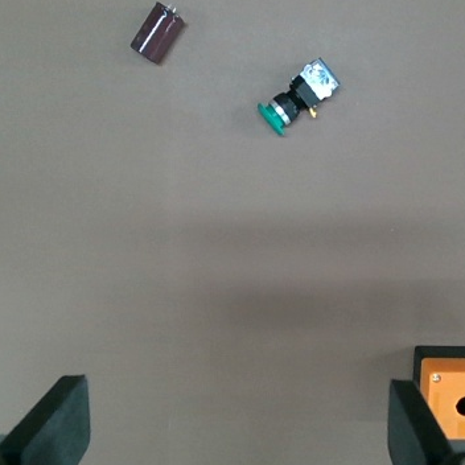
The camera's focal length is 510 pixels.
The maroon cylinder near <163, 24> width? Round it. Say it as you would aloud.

Three centimetres

